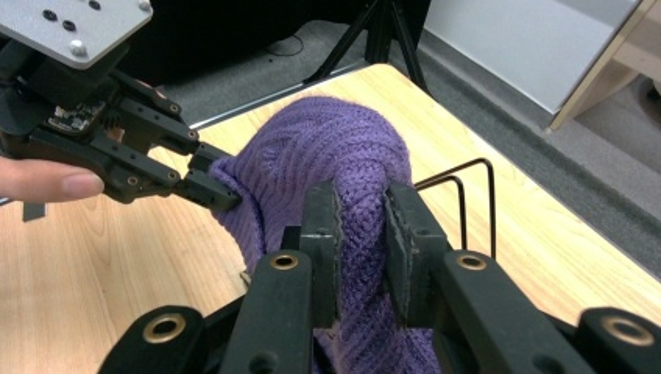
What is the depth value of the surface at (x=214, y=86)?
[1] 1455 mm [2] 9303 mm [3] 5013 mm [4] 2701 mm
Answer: 1
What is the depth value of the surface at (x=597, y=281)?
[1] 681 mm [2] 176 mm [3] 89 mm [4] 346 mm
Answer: 4
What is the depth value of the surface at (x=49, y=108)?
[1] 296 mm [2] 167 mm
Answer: 2
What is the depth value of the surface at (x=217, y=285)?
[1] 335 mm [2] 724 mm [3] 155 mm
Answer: 1
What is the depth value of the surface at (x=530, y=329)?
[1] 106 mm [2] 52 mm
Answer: 2
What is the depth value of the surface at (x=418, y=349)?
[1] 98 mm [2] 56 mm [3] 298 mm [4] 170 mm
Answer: 1
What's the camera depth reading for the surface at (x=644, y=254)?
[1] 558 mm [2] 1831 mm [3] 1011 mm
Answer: 3
